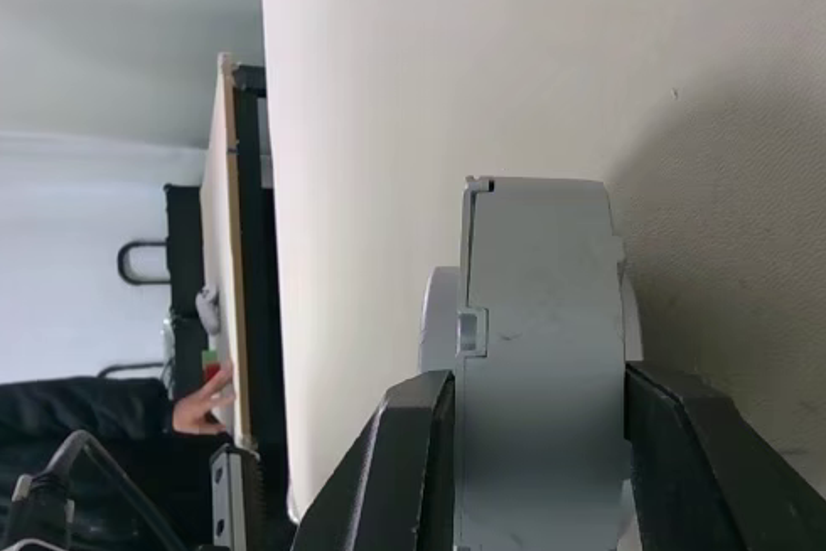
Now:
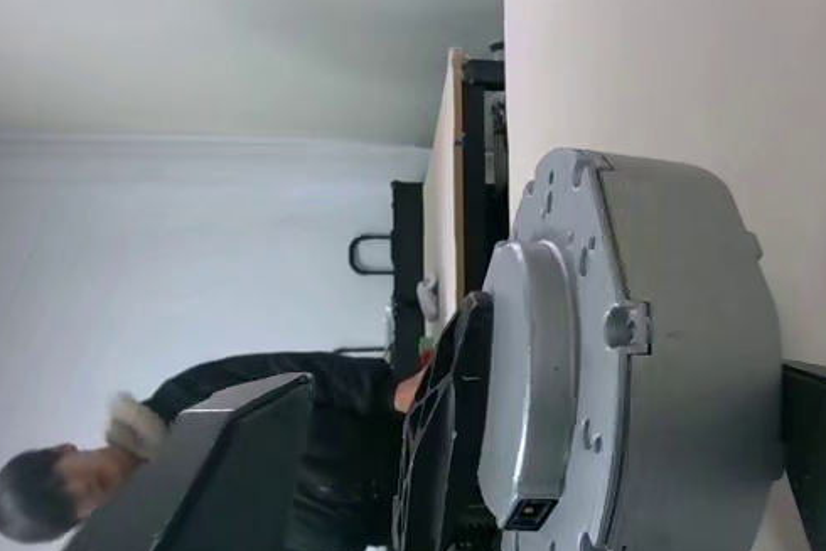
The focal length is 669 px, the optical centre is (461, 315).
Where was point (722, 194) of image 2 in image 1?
moved
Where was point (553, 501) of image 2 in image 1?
moved
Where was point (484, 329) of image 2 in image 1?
moved
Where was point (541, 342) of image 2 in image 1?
moved
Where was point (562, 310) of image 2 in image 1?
moved
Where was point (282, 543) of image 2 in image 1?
on the gripper
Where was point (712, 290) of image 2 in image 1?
moved
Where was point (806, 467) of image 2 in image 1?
on the gripper
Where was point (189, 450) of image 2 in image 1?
on the gripper
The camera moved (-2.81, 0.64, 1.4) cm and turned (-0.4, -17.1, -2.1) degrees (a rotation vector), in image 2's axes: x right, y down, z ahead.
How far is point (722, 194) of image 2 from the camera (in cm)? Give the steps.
In image 1: it moved, so can't triangulate
Depth: about 10.4 cm
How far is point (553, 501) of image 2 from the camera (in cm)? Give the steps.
In image 1: it moved, so can't triangulate
Depth: about 10.6 cm
